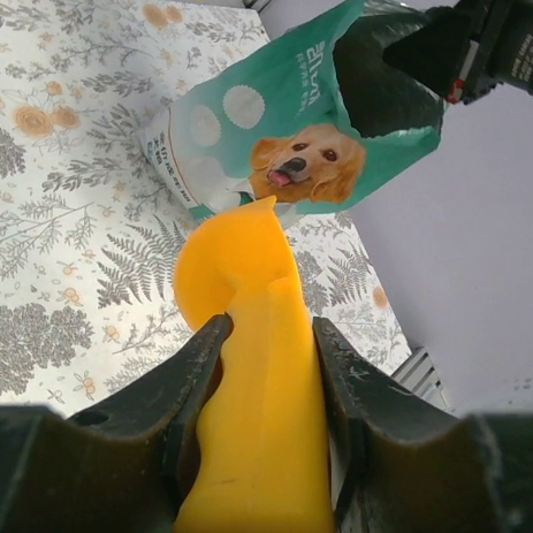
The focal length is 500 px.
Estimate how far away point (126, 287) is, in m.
0.57
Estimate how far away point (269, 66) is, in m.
0.43
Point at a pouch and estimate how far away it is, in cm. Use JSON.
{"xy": [306, 124], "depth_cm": 42.5}
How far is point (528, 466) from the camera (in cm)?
3.2
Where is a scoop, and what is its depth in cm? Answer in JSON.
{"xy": [259, 492], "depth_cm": 7.7}
